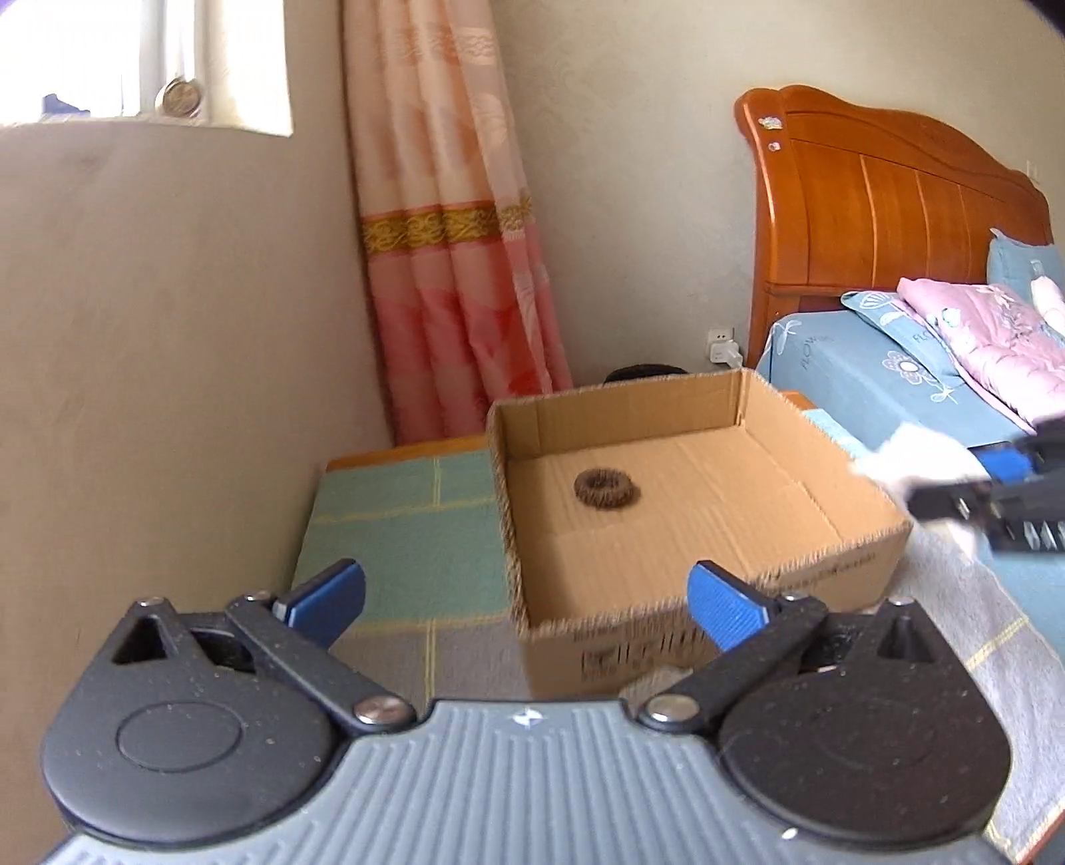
The real width of the brown scrunchie seen at [600, 488] is roughly 0.050 m.
The brown scrunchie seen at [600, 488] has a depth from the camera of 0.381 m.
The segment joining the cardboard box seen at [741, 484] and the brown scrunchie seen at [600, 488] has a length of 0.121 m.
